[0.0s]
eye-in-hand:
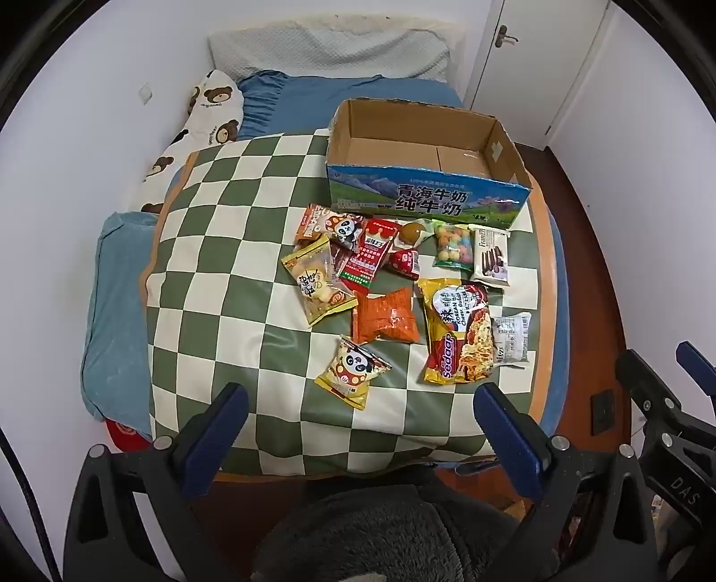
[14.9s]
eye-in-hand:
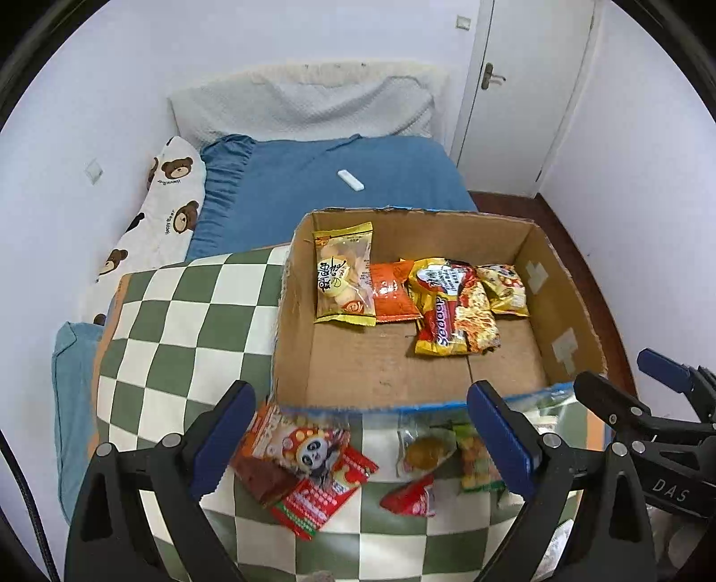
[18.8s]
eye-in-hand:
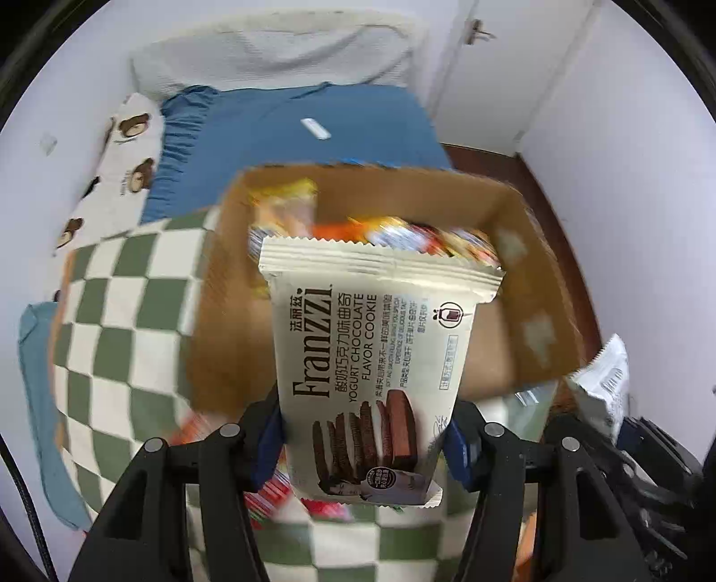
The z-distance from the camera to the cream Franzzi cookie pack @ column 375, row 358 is 8 cm.
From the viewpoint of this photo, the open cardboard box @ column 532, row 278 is 27 cm away.
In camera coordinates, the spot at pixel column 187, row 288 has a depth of 30 cm.
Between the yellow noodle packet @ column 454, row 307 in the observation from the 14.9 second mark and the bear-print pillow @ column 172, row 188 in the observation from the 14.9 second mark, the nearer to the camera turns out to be the yellow noodle packet.
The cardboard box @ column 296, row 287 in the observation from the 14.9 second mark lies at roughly 29 cm from the camera.
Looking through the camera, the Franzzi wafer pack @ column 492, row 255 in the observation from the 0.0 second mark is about 42 cm away.
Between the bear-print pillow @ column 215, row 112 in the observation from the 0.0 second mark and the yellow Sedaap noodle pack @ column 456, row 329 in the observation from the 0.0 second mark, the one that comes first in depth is the yellow Sedaap noodle pack.
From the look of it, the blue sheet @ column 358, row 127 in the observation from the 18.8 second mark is 95 cm from the camera.
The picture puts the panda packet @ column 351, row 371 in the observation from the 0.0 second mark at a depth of 38 cm.
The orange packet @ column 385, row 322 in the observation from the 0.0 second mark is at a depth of 41 cm.
